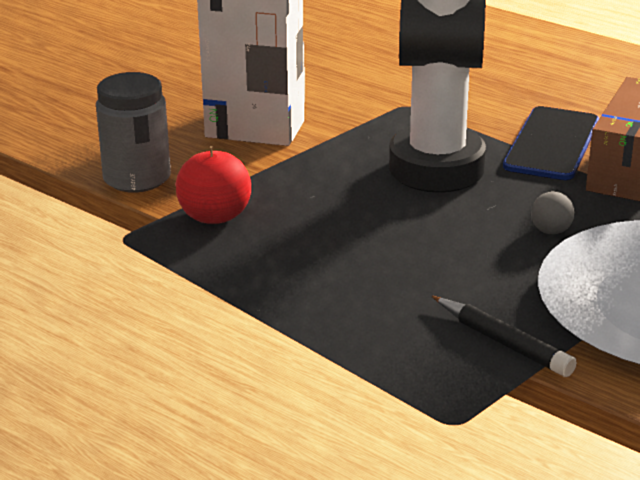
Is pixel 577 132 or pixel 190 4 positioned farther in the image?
pixel 190 4

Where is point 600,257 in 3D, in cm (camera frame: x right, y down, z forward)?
(25.8, 1.6, 124.9)

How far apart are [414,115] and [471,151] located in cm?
6.9

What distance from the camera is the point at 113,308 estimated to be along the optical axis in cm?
248.5

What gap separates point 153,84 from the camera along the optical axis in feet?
4.440

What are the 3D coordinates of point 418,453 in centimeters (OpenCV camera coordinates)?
(15.4, 33.4, 212.6)

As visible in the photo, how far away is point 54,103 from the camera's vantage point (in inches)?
61.82

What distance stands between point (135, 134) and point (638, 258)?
500 millimetres

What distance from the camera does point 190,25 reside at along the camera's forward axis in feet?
5.820

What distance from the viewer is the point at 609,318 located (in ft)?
3.853

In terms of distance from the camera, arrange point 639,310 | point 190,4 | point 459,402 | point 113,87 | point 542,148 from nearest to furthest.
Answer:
point 459,402
point 639,310
point 113,87
point 542,148
point 190,4

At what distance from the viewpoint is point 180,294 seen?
2524 millimetres

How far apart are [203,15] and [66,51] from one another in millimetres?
346

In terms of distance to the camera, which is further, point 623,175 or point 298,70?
point 298,70

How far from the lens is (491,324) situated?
3.764 ft

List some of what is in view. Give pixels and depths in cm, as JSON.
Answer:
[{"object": "phone", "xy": [551, 143], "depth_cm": 145.4}, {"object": "marker", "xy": [511, 337], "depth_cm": 113.3}]

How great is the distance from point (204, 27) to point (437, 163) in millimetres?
287

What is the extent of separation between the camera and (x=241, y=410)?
2223mm
